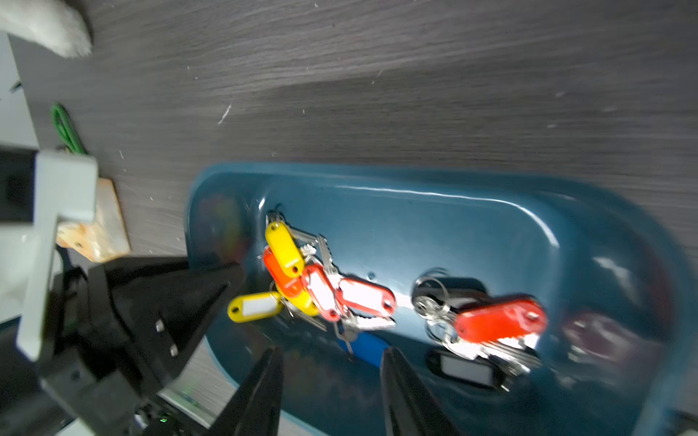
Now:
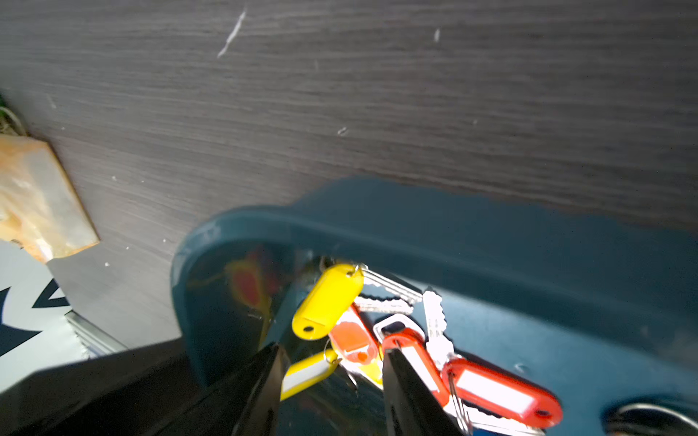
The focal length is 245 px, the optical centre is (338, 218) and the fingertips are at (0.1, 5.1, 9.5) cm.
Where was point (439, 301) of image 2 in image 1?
[325, 241]
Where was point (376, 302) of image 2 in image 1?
[297, 248]
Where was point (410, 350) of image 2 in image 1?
[315, 275]
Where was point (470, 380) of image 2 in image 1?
[349, 291]
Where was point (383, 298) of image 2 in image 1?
[300, 246]
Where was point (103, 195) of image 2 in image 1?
[140, 212]
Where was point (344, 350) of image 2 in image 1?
[283, 287]
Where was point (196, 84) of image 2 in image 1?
[206, 137]
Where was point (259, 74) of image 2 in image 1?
[238, 131]
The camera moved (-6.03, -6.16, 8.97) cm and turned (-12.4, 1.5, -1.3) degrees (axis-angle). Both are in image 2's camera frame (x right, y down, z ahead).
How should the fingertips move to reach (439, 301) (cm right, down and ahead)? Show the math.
Match in image 1: (325, 241)
Lens distortion: small
With the camera's turn undone = (325, 241) rotated by (12.4, -1.5, 1.3) degrees = (319, 187)
Disparity in x = 319 - 439 = -120 px
Pixels from centre = 319 - 338 = -19 px
Depth = (focal length * move right - pixels from centre * move ahead) / disparity = (245 * (-6.03) - (-19) * 8.97) / (-120) = (-1477.35 - (-170.43)) / (-120) = -1306.92 / (-120) = 10.9 cm
Right of the camera ≈ 4.5 cm
Down from the camera ≈ 3.4 cm
Offset = (right, down, depth) - fingertips = (4.5, 3.4, 10.9) - (0.1, 5.1, 9.5) = (4.4, -1.7, 1.4) cm
Is that point where the fingertips would close? no
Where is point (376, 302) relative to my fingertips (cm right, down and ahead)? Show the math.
Match in image 1: (297, 248)
Lens distortion: small
With the camera's turn undone = (297, 248) rotated by (12.4, -1.5, 1.3) degrees = (290, 194)
Disparity in y = 194 - 302 = -108 px
Pixels from centre = 194 - 218 = -24 px
Depth = (focal length * move down - pixels from centre * move ahead) / disparity = (245 * (-6.16) - (-24) * 8.97) / (-108) = (-1509.2 - (-215.28)) / (-108) = -1293.92 / (-108) = 12.0 cm
Right of the camera ≈ 1.9 cm
Down from the camera ≈ 3.8 cm
Offset = (right, down, depth) - fingertips = (1.9, 3.8, 12.0) - (0.1, 5.1, 9.5) = (1.8, -1.3, 2.5) cm
Is that point where the fingertips would close? no
